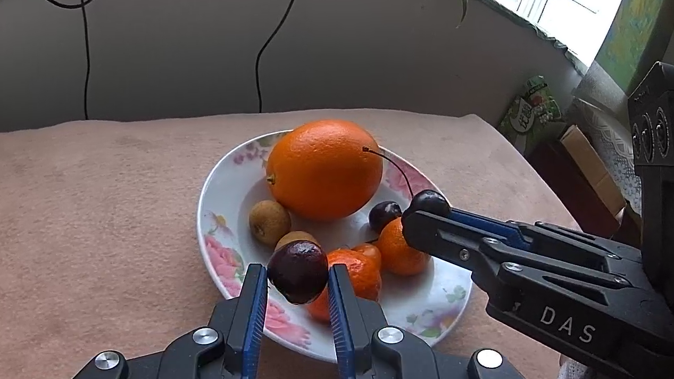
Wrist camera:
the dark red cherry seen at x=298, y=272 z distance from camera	11.5 centimetres.
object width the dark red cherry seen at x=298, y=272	2.2 centimetres.
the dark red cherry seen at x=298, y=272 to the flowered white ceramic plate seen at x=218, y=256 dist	6.2 centimetres.
